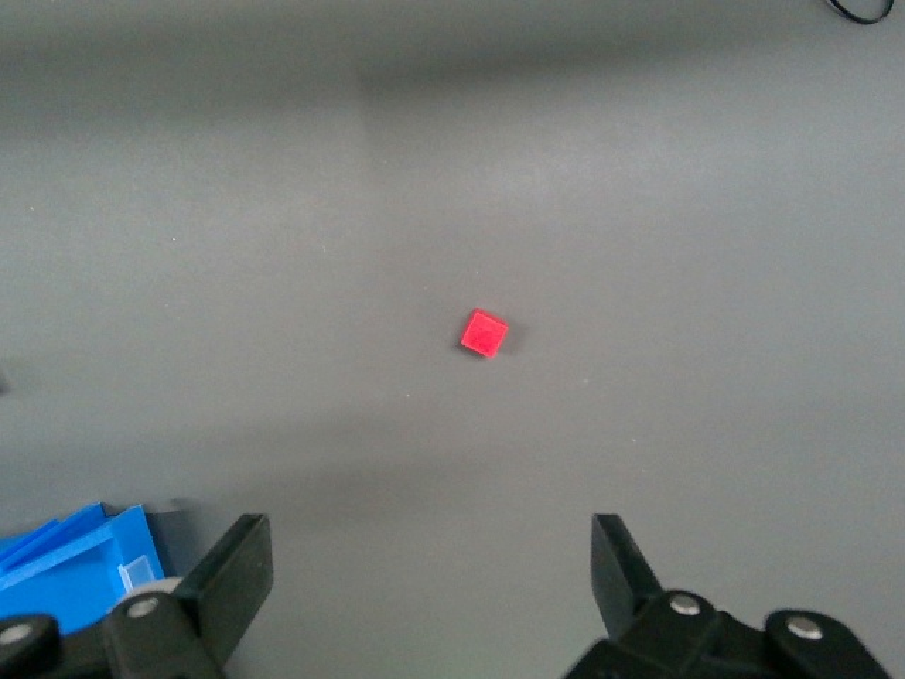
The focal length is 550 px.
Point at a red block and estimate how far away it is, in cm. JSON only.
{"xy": [485, 331], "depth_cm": 56.1}
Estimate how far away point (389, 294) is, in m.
0.568
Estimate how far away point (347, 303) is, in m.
0.570
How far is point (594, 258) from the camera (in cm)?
56.2
